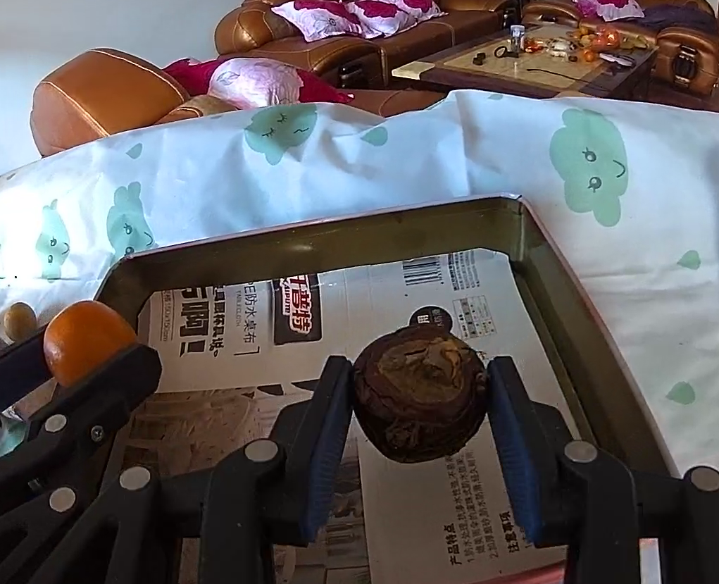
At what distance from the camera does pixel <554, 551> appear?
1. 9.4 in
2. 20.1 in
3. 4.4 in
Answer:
3. 4.4 in
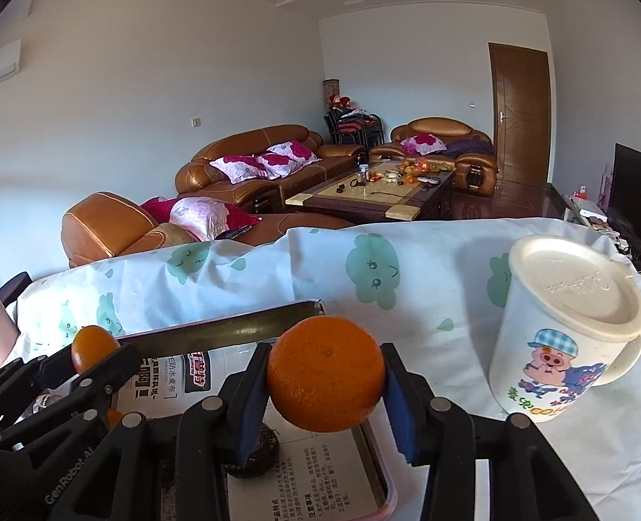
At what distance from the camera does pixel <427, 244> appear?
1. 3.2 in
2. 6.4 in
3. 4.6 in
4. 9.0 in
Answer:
4. 9.0 in
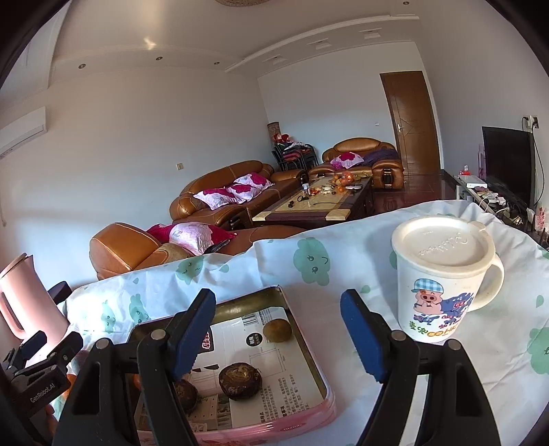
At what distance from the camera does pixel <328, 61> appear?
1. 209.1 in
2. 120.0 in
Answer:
2. 120.0 in
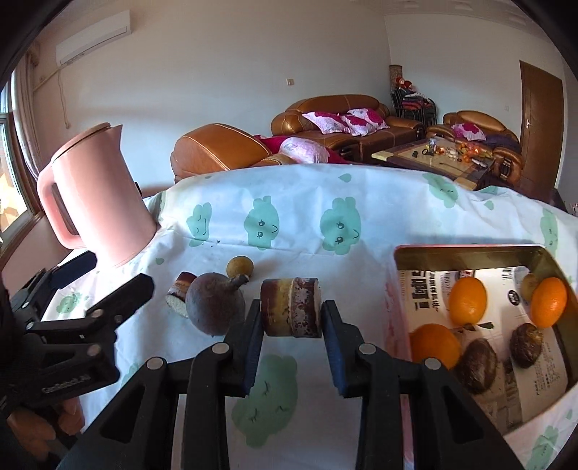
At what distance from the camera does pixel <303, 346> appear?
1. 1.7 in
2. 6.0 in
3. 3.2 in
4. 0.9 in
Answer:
2. 6.0 in
